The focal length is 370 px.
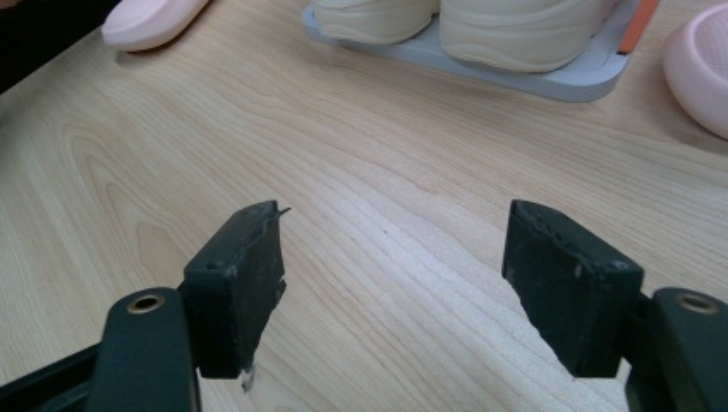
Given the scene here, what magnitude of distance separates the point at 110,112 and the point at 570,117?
363mm

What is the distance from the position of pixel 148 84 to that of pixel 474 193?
310 mm

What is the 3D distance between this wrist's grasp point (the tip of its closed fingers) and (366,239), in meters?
0.088

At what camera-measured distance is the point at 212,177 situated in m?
0.253

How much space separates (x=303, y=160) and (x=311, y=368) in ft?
0.413

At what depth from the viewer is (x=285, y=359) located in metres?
0.176

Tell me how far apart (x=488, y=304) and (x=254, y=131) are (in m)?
0.193

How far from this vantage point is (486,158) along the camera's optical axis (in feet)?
0.676

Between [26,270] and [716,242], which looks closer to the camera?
[716,242]

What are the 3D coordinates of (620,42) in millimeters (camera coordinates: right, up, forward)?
(146, 93, 210)

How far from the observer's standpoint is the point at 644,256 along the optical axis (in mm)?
160

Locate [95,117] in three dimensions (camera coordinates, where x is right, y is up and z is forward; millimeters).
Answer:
(-240, 79, 332)

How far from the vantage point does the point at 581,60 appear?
0.210 metres

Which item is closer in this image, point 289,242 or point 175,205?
point 289,242

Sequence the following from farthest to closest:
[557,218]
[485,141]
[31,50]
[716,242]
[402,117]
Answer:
[31,50]
[402,117]
[485,141]
[716,242]
[557,218]

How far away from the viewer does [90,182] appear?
285 millimetres

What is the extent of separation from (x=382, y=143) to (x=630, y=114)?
13.6 cm

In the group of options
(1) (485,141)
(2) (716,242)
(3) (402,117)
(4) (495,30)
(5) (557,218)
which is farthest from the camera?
(3) (402,117)

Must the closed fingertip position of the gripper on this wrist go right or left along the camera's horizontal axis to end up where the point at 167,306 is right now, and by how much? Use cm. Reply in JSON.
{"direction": "left", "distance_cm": 4.3}

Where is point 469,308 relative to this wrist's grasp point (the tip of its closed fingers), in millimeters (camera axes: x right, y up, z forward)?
(39, -40, 55)

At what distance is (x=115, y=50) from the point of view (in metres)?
0.391

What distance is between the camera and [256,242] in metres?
0.080

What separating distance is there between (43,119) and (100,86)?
0.061 metres

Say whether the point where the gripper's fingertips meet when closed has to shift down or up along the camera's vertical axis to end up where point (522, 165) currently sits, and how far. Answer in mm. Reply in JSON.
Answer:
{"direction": "up", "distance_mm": 28}

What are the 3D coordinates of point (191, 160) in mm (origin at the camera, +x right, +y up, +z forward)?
(-124, 32, 268)

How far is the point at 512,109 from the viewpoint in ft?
0.722

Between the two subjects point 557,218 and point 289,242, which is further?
point 289,242
